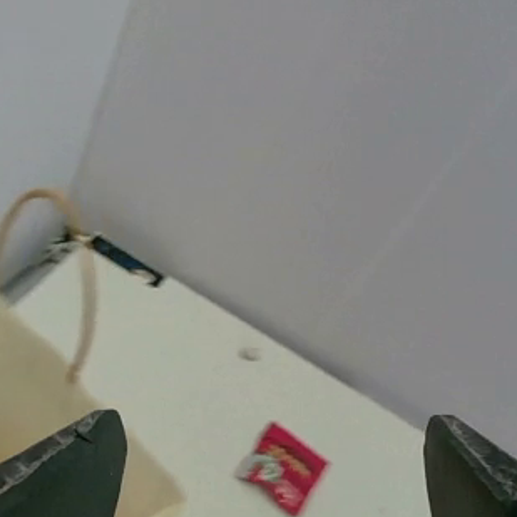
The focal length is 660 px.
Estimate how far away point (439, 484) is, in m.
0.136
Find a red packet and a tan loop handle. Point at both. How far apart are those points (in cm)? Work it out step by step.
Red packet: at (283, 465), depth ≈ 78.4 cm
Tan loop handle: at (67, 209), depth ≈ 84.0 cm
Gap in the image plane ≈ 42.2 cm
Depth gap = 84.0 − 78.4 = 5.6 cm
Straight-line distance = √(gap in the image plane² + depth gap²) = √(42.2² + 5.6²) = 42.6 cm
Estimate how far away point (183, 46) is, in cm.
70.9
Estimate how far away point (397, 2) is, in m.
0.634
